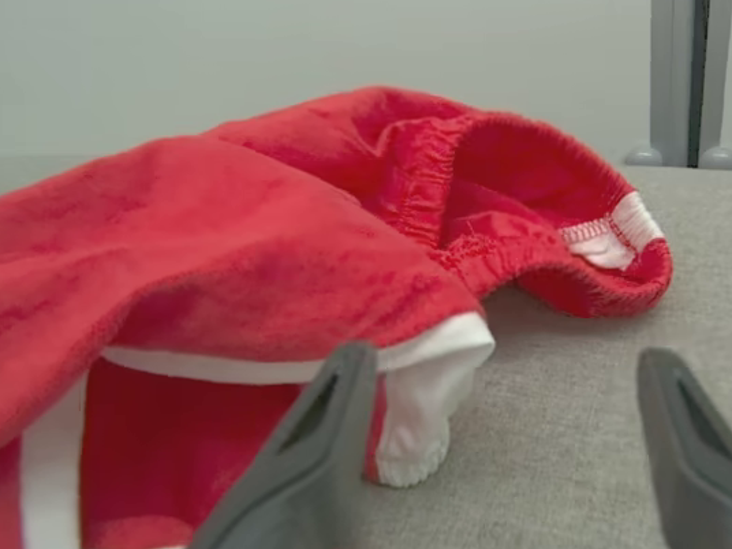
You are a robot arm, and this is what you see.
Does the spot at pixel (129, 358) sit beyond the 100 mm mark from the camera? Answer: Yes.
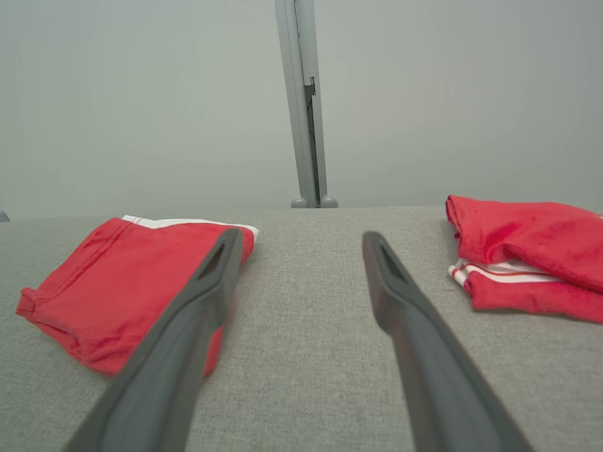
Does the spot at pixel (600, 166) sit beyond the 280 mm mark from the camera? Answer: Yes.
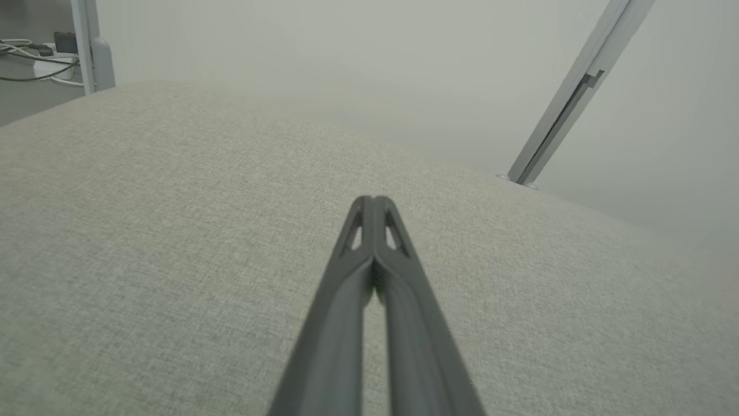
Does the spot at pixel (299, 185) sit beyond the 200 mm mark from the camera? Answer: Yes.
